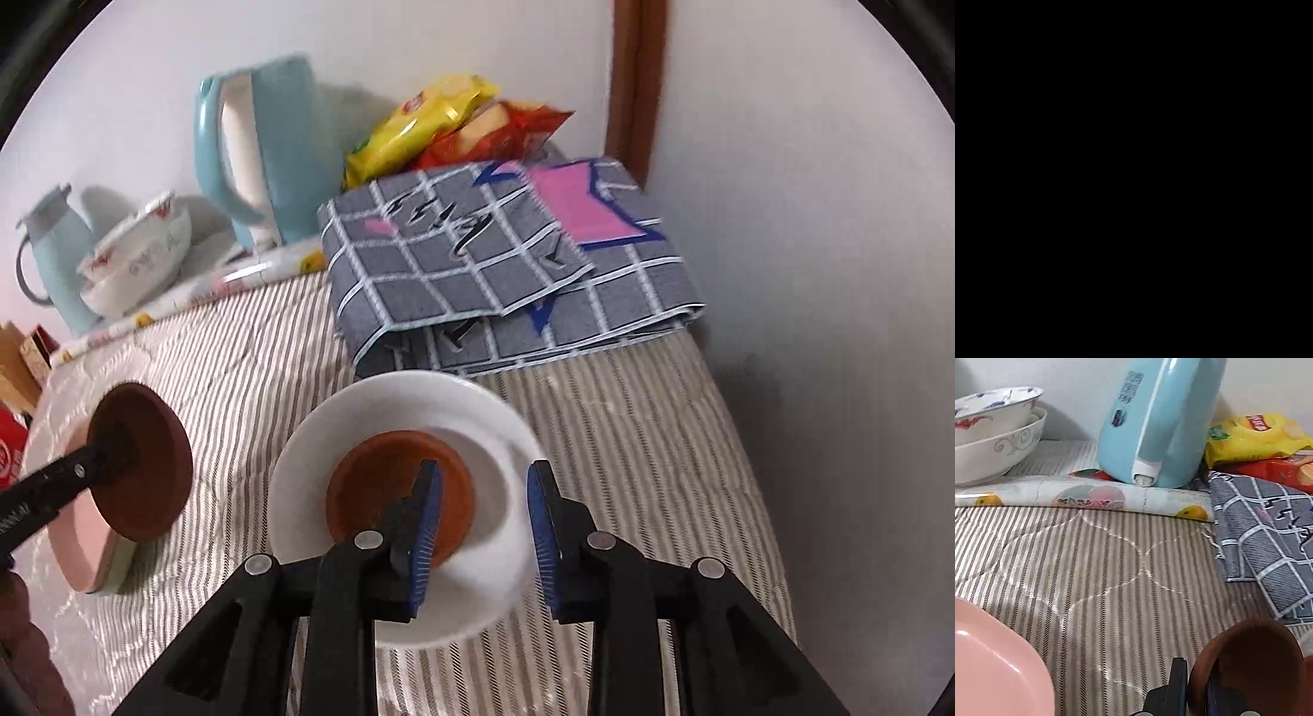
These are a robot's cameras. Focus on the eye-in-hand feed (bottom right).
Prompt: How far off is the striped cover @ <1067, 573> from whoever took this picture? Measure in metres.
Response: 0.253 metres

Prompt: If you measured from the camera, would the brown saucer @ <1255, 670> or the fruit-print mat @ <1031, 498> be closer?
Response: the brown saucer

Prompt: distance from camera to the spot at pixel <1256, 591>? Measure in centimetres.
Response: 27.3 centimetres

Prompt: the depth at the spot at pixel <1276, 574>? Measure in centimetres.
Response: 22.5 centimetres

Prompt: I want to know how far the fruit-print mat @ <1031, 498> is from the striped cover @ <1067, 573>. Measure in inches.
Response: 4.2 inches

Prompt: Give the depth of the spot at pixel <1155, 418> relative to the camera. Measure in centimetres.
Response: 23.8 centimetres

